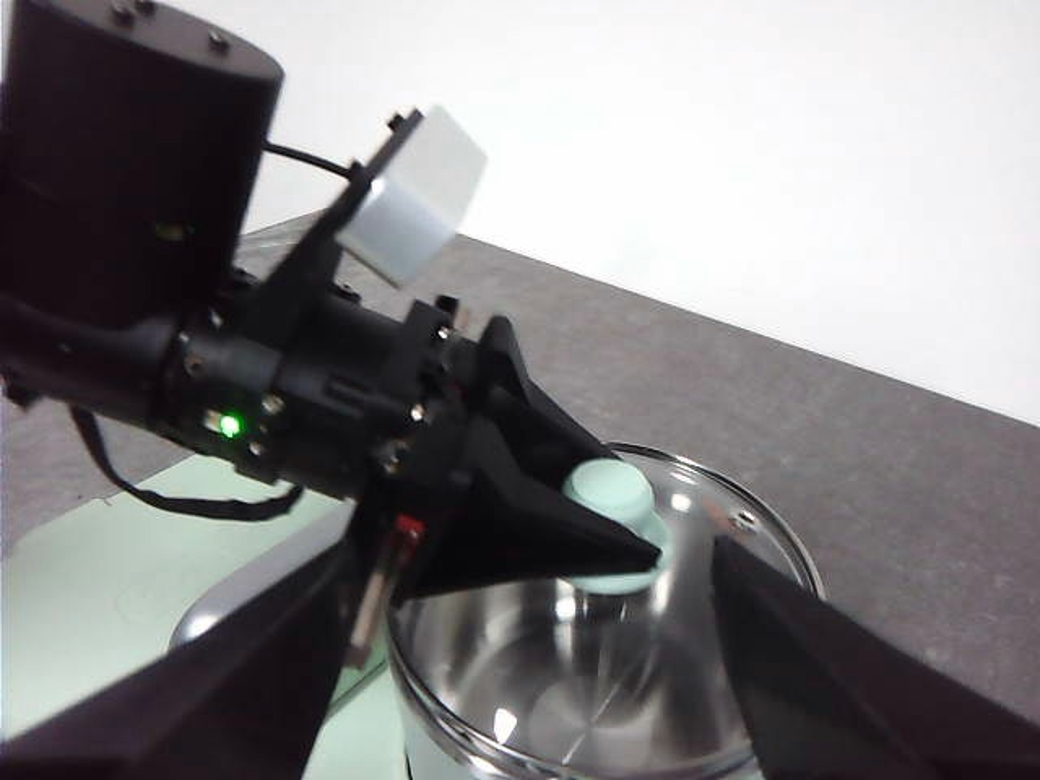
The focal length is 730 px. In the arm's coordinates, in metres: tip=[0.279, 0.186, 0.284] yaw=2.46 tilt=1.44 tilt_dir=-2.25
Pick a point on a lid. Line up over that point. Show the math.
Lid: at (546, 675)
Where the gripper would land: below the image
Gap right in the image ≈ 0.001 m
Gap up in the image ≈ 0.110 m
Image right, in the arm's axes = (cos(yaw), sin(yaw)) = (cos(2.46), sin(2.46)) = (-0.777, 0.630)
Image up, in the arm's axes = (-sin(yaw), cos(yaw)) = (-0.630, -0.777)
Move = gap right · image right + gap up · image up = 0.001 · (-0.777, 0.630) + 0.110 · (-0.630, -0.777) = (-0.070, -0.085) m
New position = tip + move = (0.279, 0.186) + (-0.070, -0.085) = (0.209, 0.101) m
Length of the move = √((-0.070)² + (-0.085)²) = 0.110 m
Lined up before the move (within 0.02 m)? 0.110 ≥ 0.02, so no
